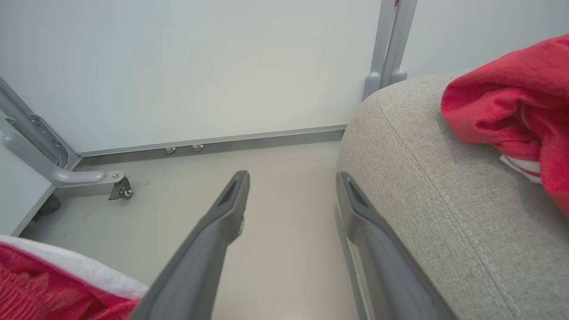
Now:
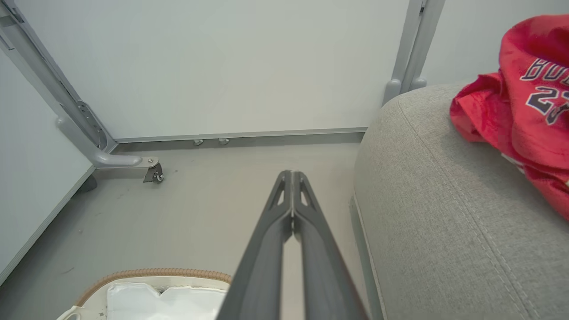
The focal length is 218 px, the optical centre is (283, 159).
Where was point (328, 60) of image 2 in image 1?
[302, 56]
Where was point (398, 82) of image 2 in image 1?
[377, 75]
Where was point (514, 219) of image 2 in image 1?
[521, 244]
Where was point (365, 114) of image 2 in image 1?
[346, 112]
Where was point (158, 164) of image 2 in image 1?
[124, 179]
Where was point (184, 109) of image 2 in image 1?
[149, 116]
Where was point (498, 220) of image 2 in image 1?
[501, 246]
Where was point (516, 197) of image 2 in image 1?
[521, 215]
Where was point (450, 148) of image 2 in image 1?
[437, 153]
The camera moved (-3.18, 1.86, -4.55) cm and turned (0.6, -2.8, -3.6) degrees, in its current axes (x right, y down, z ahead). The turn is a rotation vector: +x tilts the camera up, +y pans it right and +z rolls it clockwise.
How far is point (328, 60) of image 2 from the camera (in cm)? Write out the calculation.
Match in image 1: (302, 56)
Lens distortion: small
With the camera's turn undone = (302, 56) rotated by (-0.6, 2.8, 3.6) degrees = (319, 60)
Disparity in x = 319 − 328 = -9 px, too small to triangulate
Depth by eye ≈ 56.7 cm
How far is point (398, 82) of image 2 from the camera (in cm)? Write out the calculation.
Match in image 1: (377, 75)
Lens distortion: small
With the camera's turn undone = (377, 75) rotated by (-0.6, 2.8, 3.6) degrees = (395, 82)
Disparity in x = 395 − 398 = -3 px, too small to triangulate
Depth by eye ≈ 58.8 cm
